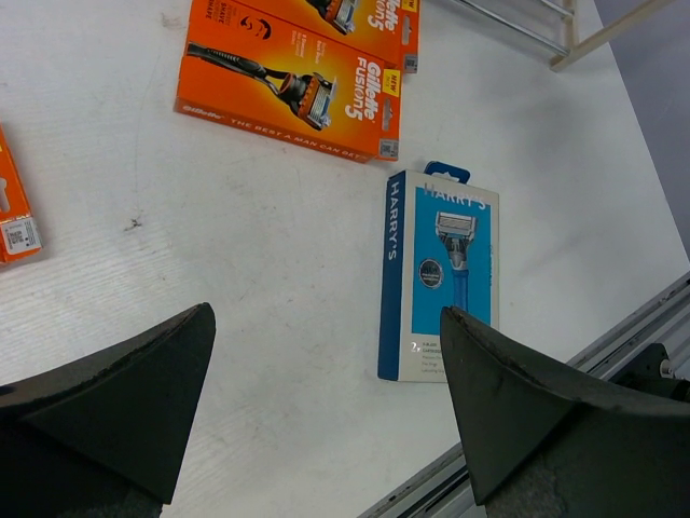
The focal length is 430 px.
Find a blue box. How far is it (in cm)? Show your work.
Position in the image: (442, 221)
Endpoints: (436, 381), (445, 179)
Apparent span = sqrt((445 - 436)**2 + (381 - 179)**2) = 202 px
Physical span ~ 18.5 cm
Distance = focal length * physical span / apparent span = 430 * 18.5 / 202 = 39.4 cm
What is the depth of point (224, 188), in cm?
34.5
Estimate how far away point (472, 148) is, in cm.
47.2
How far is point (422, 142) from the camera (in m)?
0.442
